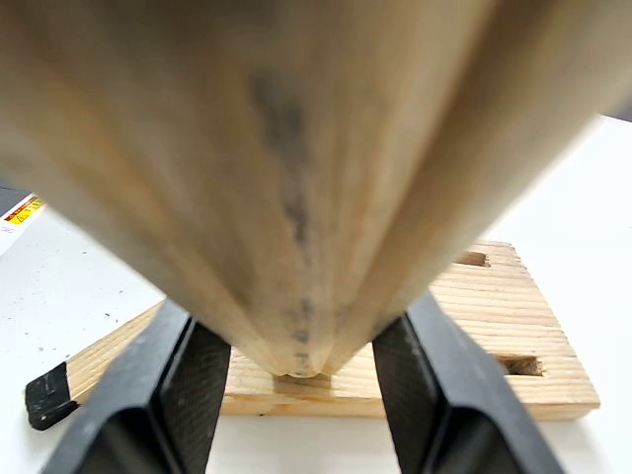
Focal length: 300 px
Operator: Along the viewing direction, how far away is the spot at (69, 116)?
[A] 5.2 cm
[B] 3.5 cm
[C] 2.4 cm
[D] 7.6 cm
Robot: B
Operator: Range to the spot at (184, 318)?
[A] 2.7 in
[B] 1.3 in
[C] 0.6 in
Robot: A
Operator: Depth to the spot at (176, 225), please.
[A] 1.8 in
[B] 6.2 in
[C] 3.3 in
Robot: A
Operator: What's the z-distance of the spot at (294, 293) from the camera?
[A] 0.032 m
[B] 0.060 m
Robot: B
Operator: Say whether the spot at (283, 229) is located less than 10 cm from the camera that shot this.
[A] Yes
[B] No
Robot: A
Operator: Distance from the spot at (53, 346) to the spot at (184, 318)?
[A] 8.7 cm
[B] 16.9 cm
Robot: B
